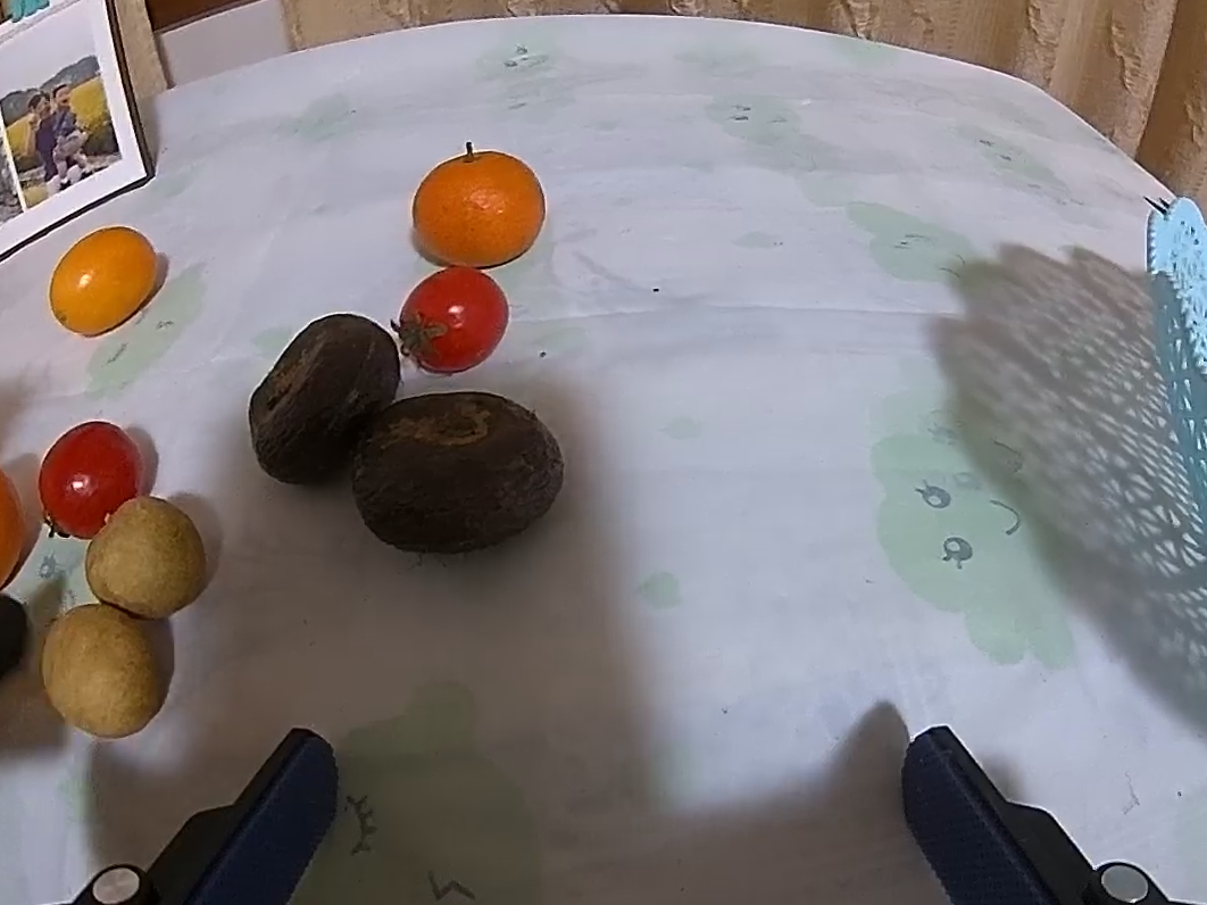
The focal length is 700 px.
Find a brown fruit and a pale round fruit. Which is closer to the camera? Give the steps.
Brown fruit: at (451, 472), depth ~ 12.3 cm
Pale round fruit: at (98, 667), depth ~ 10.2 cm
Compare the depths: 10.2 < 12.3
Closer: pale round fruit
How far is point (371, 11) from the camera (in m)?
0.485
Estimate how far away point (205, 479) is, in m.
0.153
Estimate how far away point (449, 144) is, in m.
0.260
